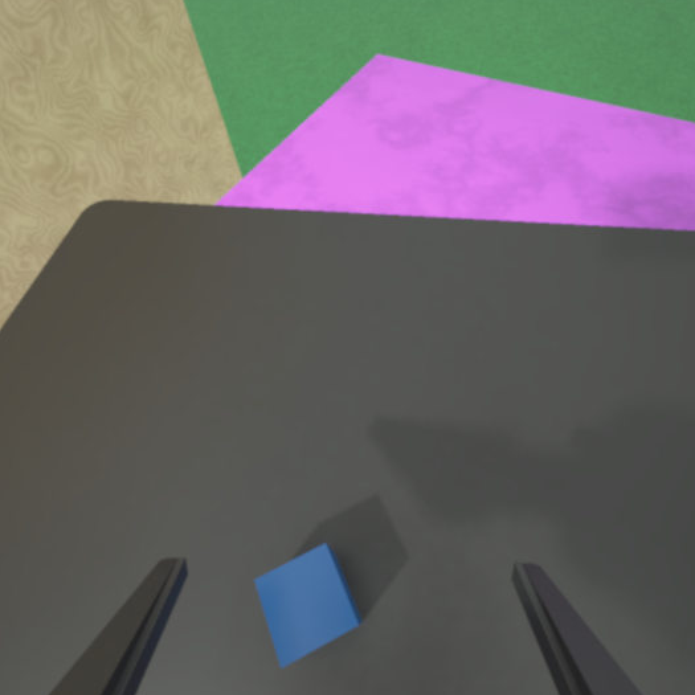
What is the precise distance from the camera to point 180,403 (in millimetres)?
242

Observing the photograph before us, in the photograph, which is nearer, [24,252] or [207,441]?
[207,441]

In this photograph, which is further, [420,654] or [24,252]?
[24,252]

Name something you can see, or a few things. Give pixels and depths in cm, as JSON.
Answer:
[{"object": "cube", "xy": [306, 604], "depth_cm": 15.8}]

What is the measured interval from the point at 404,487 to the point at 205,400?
122 millimetres

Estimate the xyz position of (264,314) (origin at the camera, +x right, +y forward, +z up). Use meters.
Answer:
(-0.054, 0.272, 0.021)

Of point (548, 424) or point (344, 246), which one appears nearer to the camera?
point (548, 424)

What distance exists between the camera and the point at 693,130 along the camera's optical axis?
0.34m

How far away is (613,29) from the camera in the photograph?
2.13 metres

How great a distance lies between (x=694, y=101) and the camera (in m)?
1.77

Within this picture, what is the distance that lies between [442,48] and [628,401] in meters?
2.52

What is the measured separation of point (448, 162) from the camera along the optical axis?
339mm

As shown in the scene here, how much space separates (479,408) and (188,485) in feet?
0.52

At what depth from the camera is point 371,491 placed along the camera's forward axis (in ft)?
0.68

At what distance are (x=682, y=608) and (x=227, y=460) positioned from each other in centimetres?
21.6

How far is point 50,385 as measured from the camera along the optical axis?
0.837ft

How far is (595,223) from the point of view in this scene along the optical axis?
0.958 feet

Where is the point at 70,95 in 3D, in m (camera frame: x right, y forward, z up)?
(-0.310, 0.472, 0.281)
